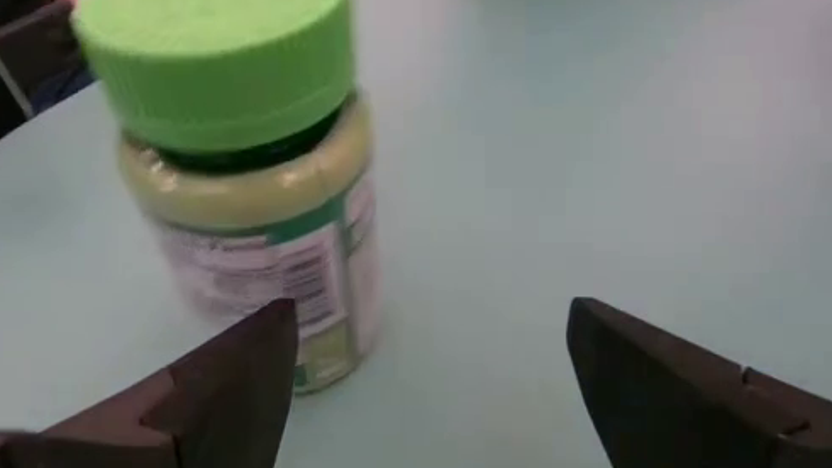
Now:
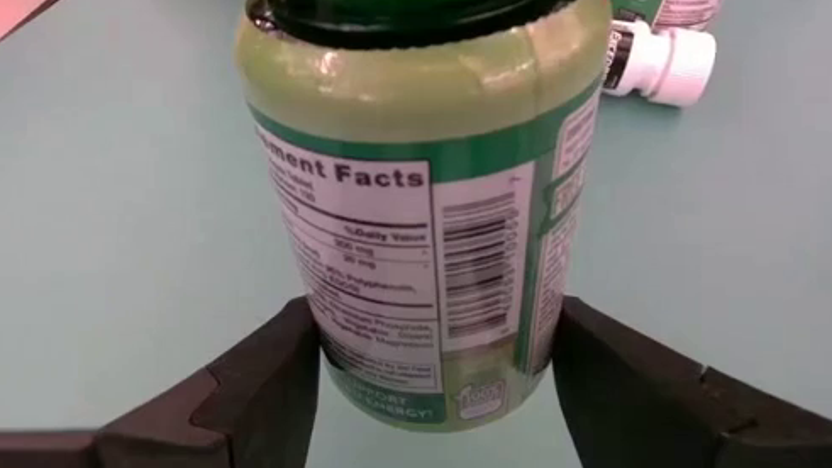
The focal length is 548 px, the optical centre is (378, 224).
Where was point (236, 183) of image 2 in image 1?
[519, 111]
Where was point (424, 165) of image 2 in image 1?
moved
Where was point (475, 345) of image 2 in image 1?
moved
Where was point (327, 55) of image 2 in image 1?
moved
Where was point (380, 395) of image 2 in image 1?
moved
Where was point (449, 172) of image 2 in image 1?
moved
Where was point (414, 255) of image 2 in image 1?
moved
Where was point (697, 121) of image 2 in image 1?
out of view
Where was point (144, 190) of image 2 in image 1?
[425, 102]
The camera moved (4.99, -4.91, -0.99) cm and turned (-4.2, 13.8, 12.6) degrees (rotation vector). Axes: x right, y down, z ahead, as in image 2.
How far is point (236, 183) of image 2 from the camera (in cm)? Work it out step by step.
Match in image 1: (519, 111)
Lens distortion: small
Corrected for the turn = (519, 111) rotated by (4.2, -13.8, -12.6) degrees = (354, 58)
Disparity in y = 58 - 183 = -125 px
Pixels from centre = 58 - 224 = -166 px
Depth = (focal length * move down - pixels from centre * move ahead) / disparity = (548 * (-4.91) - (-166) * (-0.99)) / (-125) = (-2690.68 - 164.34) / (-125) = -2855.02 / (-125) = 22.8 cm
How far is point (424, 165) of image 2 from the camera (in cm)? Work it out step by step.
Match in image 1: it moved, so can't triangulate
Depth: about 6.2 cm
